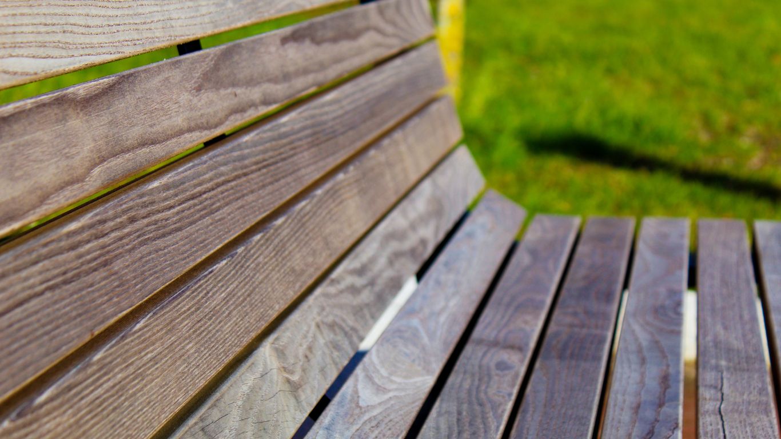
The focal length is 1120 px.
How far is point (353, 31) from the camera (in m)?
1.693
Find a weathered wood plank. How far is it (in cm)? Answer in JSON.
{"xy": [422, 330], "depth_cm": 159.1}
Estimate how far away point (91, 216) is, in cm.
115.5
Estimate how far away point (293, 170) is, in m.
1.480
